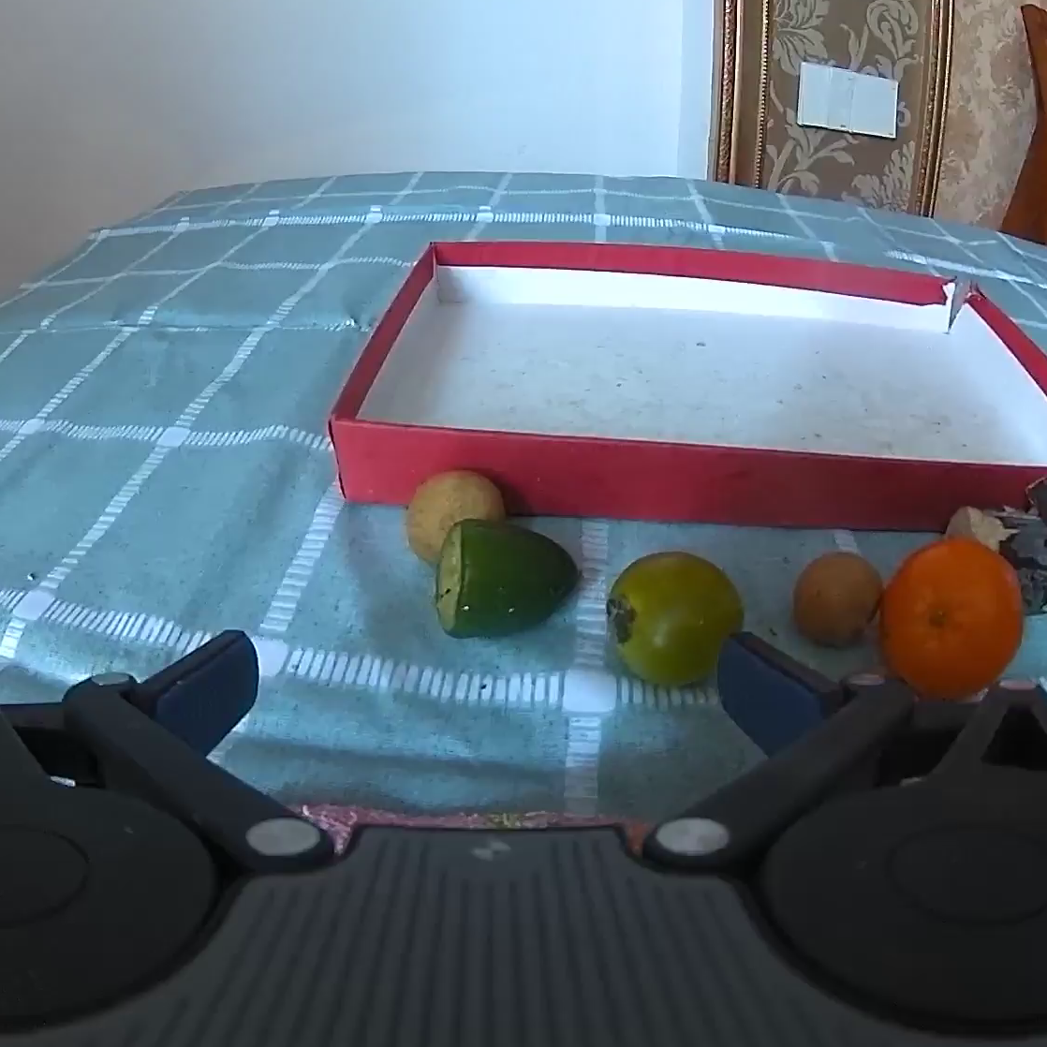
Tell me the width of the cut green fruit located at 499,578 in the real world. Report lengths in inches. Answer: 1.5 in
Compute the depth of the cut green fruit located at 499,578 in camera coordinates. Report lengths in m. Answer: 0.175 m
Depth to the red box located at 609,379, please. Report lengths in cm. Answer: 29.8 cm
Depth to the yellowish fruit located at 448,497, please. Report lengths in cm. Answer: 20.1 cm
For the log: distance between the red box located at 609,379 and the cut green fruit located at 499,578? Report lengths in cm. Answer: 14.8 cm
